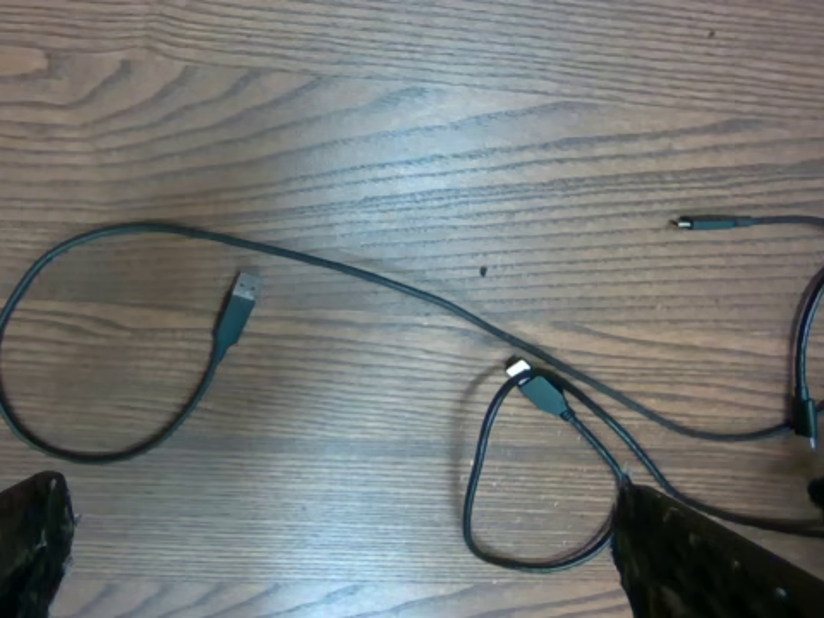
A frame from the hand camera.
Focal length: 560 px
### Tell me which way, left or right, the TCP should go for the small connector at 702,222. Reply in plain English.
Aligning the TCP with the small connector at 702,222 requires a shift to the right.

### Quick check: fingertips to the small connector at 702,222, along the approach axis, how far? (in millimeters) Reply in plain English.
Measured along the approach axis, the fingertips are short of the small connector at 702,222 by 231 millimeters.

